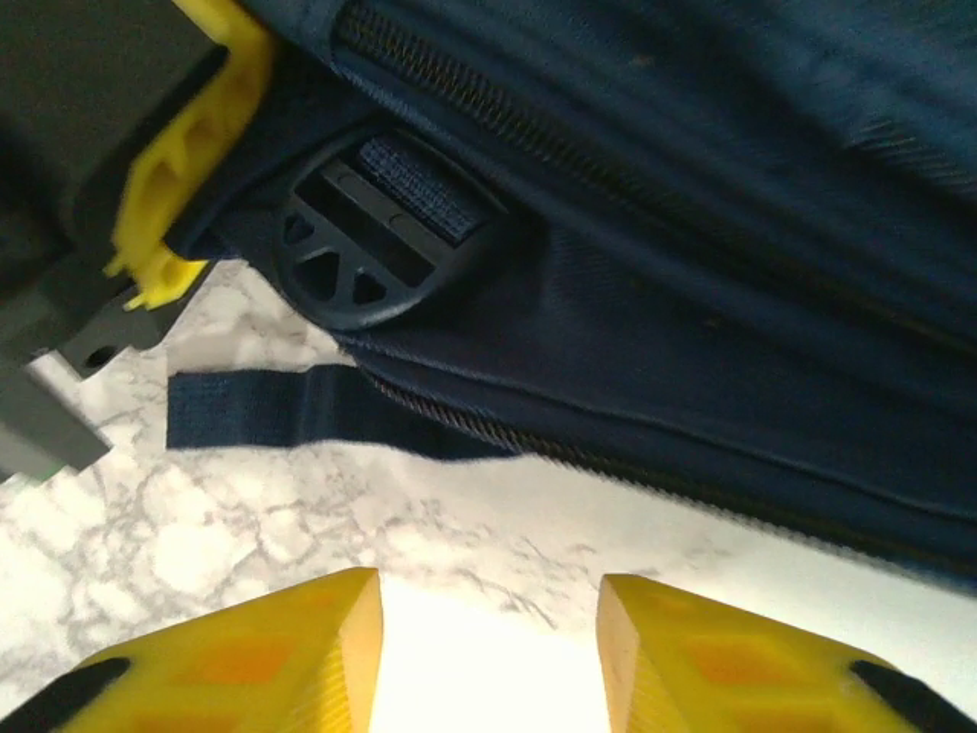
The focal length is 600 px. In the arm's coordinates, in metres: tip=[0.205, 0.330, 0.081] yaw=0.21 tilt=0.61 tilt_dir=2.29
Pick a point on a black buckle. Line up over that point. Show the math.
Black buckle: pixel (374, 229)
Going straight down, the gripper lands at: (574, 534)
Error right in the image ≈ -0.017 m
Error up in the image ≈ 0.058 m
Image right, in the arm's axes = (cos(yaw), sin(yaw)) = (cos(0.21), sin(0.21)) = (0.978, 0.208)
Image up, in the arm's axes = (-sin(yaw), cos(yaw)) = (-0.208, 0.978)
Move = error right * image right + error up * image up = -0.017 * (0.978, 0.208) + 0.058 * (-0.208, 0.978) = (-0.029, 0.053) m
New position = tip + move = (0.205, 0.330) + (-0.029, 0.053) = (0.176, 0.383) m
Length of the move = sqrt((-0.029)^2 + 0.053^2) = 0.060 m
Lined up to begin with (within 0.02 m)? 0.060 >= 0.02, so no
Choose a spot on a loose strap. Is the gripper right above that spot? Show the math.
Loose strap: pixel (277, 410)
Going straight down, the gripper lands at: (574, 534)
Error right in the image ≈ -0.090 m
Error up in the image ≈ 0.033 m
Image right, in the arm's axes = (cos(yaw), sin(yaw)) = (cos(0.21), sin(0.21)) = (0.978, 0.208)
Image up, in the arm's axes = (-sin(yaw), cos(yaw)) = (-0.208, 0.978)
Move = error right * image right + error up * image up = -0.090 * (0.978, 0.208) + 0.033 * (-0.208, 0.978) = (-0.095, 0.014) m
New position = tip + move = (0.205, 0.330) + (-0.095, 0.014) = (0.110, 0.344) m
Length of the move = sqrt((-0.095)^2 + 0.014^2) = 0.096 m
Lined up (within 0.02 m)? 0.096 >= 0.02, so no
